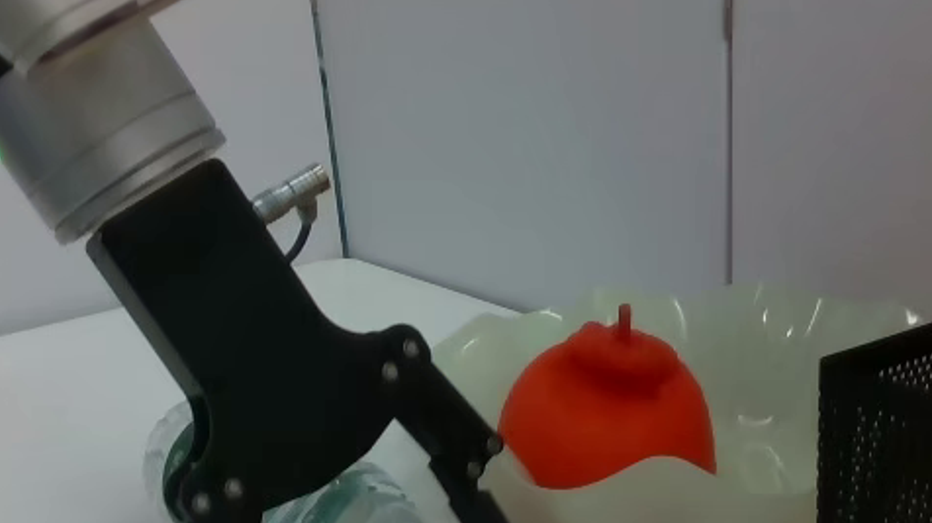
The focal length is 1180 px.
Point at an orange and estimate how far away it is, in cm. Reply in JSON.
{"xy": [607, 412], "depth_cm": 44.3}
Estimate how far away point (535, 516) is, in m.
0.435
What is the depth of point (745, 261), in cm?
56.7
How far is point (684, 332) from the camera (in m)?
0.547
